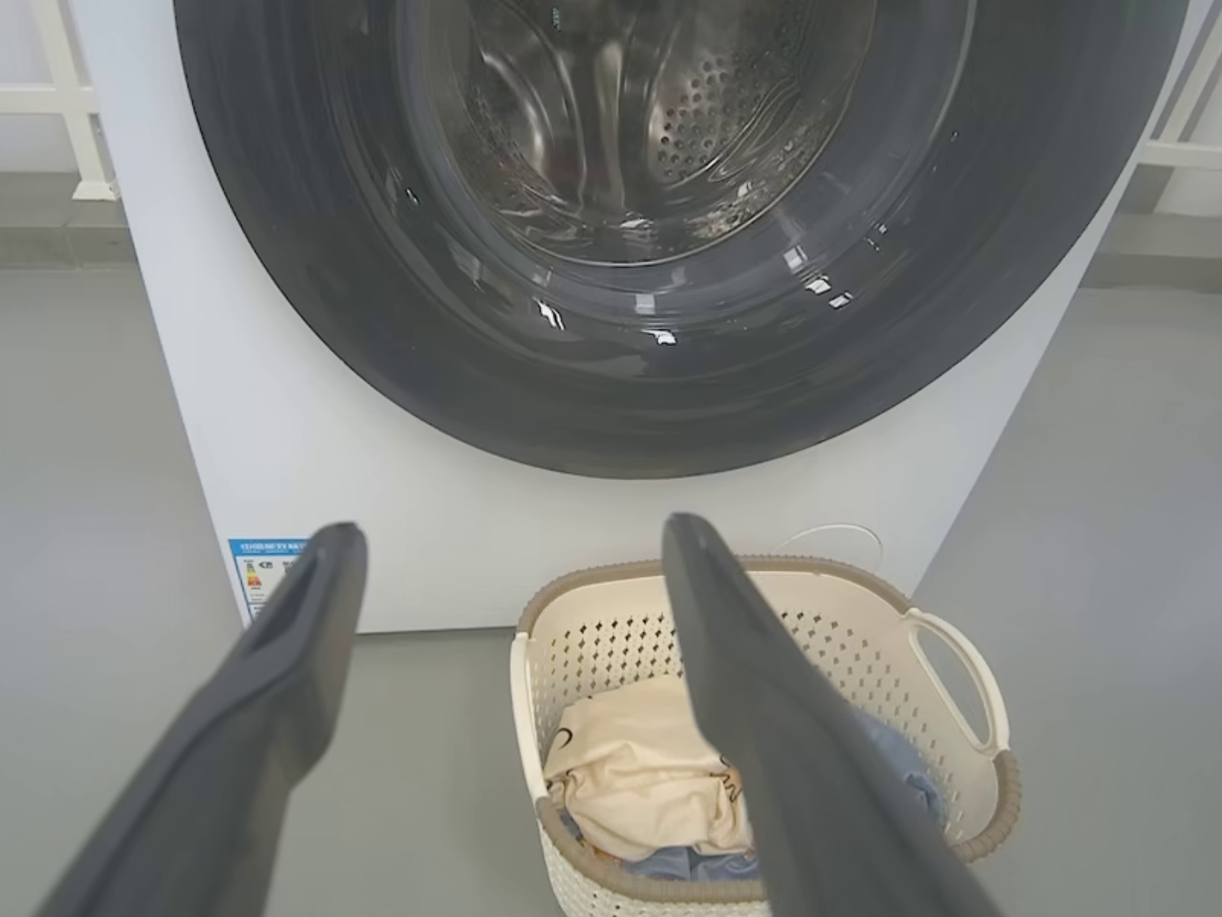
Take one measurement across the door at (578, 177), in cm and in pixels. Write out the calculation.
Physical size ≈ 45.1 cm
Edges: (215, 177), (1117, 177)
Apparent size = 1117 - 215 = 902 px
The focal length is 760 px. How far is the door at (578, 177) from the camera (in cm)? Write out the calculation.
Distance = focal length × physical size / apparent size = 760 × 45.1 / 902 = 38.0 cm
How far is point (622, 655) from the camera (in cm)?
55.6
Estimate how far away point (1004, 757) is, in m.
0.419
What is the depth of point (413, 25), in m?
0.361
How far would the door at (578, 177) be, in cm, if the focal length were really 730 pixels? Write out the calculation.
Distance = focal length × physical size / apparent size = 730 × 45.1 / 902 = 36.5 cm
